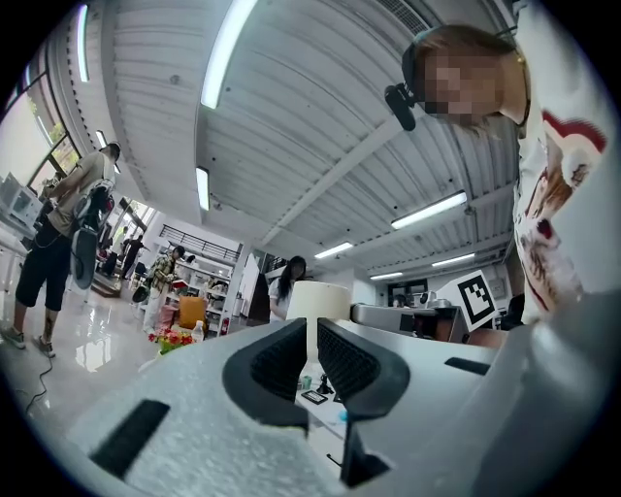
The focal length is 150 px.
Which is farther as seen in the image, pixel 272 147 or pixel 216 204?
pixel 216 204

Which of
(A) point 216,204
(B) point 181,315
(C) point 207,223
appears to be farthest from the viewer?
(C) point 207,223

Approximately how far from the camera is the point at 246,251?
426.5cm

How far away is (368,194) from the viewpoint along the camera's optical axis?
7.613ft

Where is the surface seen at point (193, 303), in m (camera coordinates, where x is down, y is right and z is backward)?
(0.797, -1.703, -1.710)

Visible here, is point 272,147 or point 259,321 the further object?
point 259,321

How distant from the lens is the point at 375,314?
0.169 m

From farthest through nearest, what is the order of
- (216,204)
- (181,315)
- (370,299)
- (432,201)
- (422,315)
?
(370,299), (216,204), (432,201), (181,315), (422,315)

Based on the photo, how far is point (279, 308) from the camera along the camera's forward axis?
4.562ft

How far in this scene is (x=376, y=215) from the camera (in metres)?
2.737

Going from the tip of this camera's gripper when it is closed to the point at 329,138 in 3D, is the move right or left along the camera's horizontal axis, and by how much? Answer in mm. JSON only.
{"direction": "right", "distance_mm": 217}

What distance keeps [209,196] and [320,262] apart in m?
4.101

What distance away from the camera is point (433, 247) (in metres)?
3.409

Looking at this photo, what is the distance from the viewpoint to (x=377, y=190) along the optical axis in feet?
7.219

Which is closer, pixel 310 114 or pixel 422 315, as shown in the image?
pixel 422 315

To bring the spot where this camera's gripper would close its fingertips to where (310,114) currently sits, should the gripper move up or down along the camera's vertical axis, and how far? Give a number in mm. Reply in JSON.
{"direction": "up", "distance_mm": 1579}

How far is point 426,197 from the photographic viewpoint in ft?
6.767

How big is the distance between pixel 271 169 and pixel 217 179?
1.165m

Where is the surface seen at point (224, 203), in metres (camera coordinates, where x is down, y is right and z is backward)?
(-0.959, -1.843, -2.779)

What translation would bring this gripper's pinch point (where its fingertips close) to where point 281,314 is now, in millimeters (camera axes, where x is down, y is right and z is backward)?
(601, -297, -1239)

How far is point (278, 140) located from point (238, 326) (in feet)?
15.254

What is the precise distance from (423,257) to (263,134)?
5224 mm

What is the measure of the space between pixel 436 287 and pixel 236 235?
293.02 inches

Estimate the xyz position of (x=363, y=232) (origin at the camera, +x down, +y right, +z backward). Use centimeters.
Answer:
(-38.2, 124.4, -338.6)

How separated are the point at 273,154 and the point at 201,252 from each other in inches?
123.06

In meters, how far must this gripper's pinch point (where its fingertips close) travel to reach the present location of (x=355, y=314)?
0.093

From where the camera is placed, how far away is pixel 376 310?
0.557 feet
